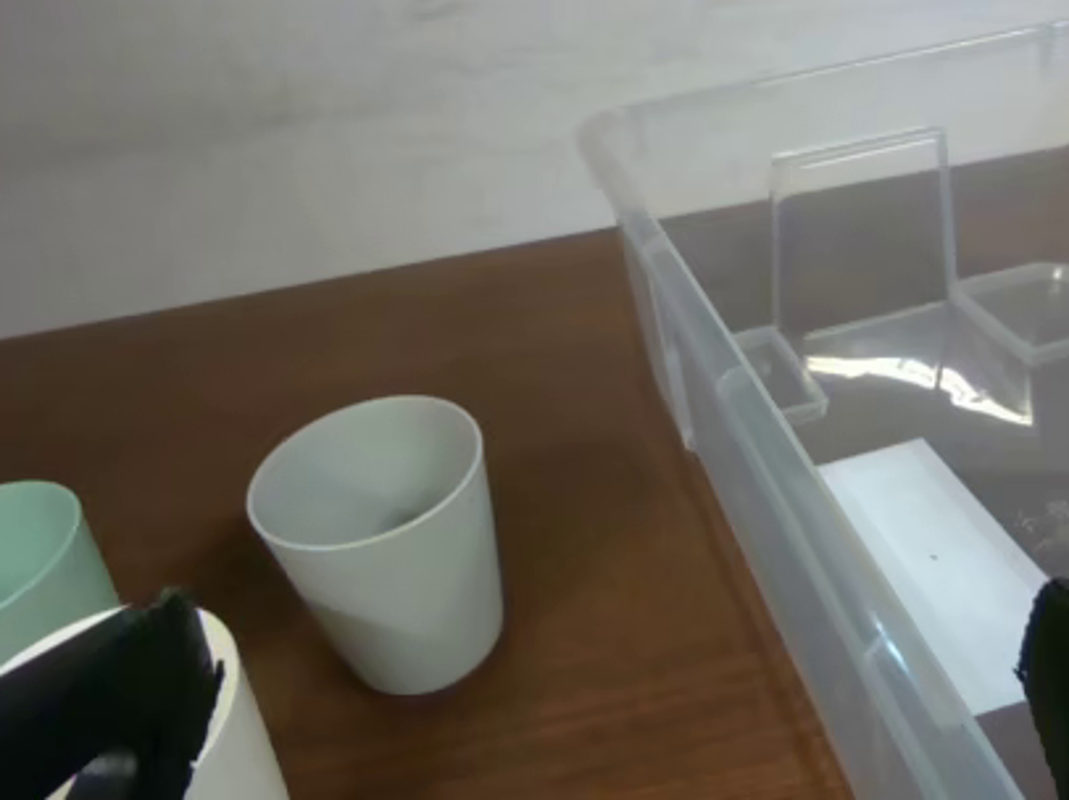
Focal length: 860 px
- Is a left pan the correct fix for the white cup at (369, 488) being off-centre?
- yes
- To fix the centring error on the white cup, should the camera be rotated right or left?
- left
